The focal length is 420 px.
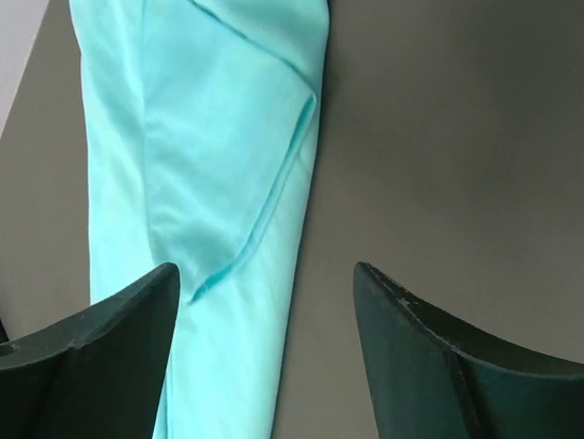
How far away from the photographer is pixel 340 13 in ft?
0.614

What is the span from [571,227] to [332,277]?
4.26 inches

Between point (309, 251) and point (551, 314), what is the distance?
4.39 inches

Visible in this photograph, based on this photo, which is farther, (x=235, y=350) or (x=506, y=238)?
(x=235, y=350)

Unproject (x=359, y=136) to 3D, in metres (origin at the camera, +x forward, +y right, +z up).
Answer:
(0.194, 0.031, 0.038)

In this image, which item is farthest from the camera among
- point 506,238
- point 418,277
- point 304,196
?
point 304,196

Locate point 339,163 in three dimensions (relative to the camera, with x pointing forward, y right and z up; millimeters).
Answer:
(203, 23, 27)

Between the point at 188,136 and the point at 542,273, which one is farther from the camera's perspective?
the point at 188,136

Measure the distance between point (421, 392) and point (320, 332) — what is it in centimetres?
15.1

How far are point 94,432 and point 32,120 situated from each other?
438mm

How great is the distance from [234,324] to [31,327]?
455 millimetres

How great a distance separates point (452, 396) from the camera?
0.233 ft

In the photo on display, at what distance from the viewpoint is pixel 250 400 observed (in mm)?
275

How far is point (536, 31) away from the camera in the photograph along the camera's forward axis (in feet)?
0.473

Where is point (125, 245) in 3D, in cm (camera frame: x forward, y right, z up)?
(33.3, -13.4, -2.1)

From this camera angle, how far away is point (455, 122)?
6.57 inches

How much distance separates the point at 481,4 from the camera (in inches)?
6.00

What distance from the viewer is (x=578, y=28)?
137mm

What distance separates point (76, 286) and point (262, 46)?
355 mm

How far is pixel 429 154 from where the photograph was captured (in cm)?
17.6

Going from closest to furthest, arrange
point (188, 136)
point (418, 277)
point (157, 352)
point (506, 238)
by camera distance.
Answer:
point (157, 352), point (506, 238), point (418, 277), point (188, 136)

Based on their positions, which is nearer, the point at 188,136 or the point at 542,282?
the point at 542,282

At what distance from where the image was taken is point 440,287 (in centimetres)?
18.5
